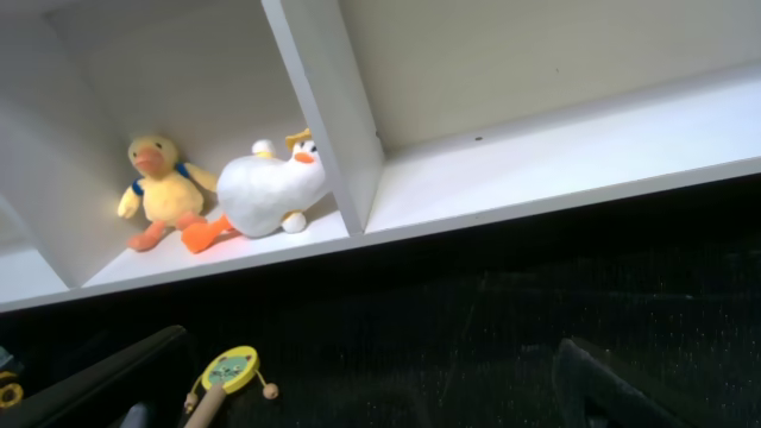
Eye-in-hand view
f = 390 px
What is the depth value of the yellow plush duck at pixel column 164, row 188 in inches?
17.5 in

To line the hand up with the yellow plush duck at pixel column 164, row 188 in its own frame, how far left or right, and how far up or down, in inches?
Left by 9.9 in; down by 4.2 in

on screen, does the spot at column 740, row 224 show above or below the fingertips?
Above

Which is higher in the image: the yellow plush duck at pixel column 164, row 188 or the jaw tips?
The yellow plush duck at pixel column 164, row 188

